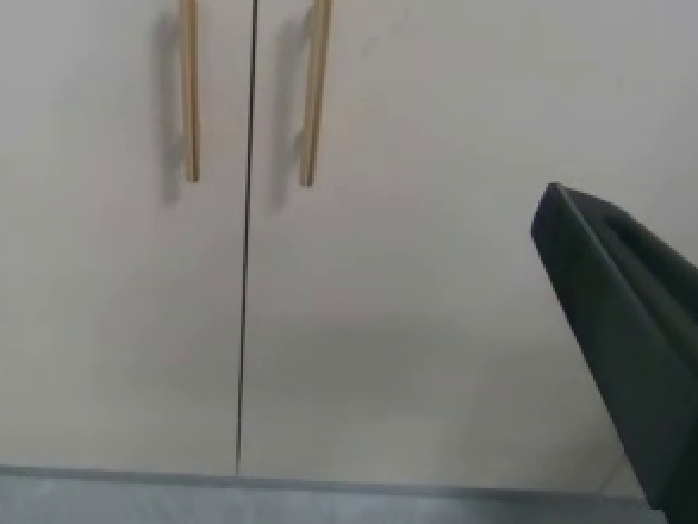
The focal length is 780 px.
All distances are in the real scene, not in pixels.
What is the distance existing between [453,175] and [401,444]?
0.356 meters

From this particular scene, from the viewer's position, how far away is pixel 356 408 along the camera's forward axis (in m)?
0.782

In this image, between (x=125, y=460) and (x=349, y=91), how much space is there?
504 millimetres

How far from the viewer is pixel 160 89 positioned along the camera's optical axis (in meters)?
0.505

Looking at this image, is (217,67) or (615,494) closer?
(217,67)

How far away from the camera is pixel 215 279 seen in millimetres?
637

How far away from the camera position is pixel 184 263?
24.41 inches

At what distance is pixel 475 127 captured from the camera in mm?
557

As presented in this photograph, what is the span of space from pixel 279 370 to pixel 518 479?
32.3 cm

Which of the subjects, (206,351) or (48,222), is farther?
(206,351)

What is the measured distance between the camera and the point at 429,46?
508 millimetres

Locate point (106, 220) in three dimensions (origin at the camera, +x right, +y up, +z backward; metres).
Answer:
(-0.189, 0.032, -0.579)

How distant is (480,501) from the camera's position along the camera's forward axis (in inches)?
39.33

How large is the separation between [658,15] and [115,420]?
0.584 meters

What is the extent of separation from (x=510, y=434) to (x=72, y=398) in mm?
445

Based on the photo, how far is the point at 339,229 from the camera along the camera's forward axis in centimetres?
61.2

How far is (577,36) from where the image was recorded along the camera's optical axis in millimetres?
517

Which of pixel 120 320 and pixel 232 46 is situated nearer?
pixel 232 46

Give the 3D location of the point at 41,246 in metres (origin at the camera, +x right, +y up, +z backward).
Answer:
(-0.248, 0.012, -0.591)

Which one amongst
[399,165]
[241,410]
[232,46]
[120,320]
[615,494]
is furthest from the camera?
[615,494]

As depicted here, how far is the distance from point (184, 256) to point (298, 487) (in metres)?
0.460

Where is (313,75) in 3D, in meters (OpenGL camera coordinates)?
(-0.024, 0.116, -0.485)

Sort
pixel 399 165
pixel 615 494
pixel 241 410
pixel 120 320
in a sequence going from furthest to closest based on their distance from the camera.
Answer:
pixel 615 494
pixel 241 410
pixel 120 320
pixel 399 165
